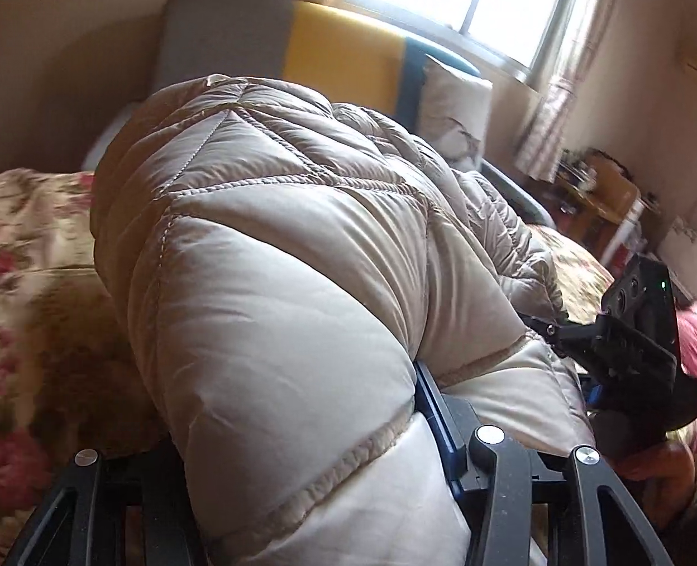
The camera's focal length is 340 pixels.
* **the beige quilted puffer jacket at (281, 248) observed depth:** 82 millimetres
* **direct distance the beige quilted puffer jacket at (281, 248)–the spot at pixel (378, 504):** 61 millimetres
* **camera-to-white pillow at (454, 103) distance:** 968 millimetres
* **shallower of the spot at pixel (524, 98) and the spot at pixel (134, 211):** The spot at pixel (134, 211)
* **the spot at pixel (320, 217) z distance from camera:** 90 millimetres
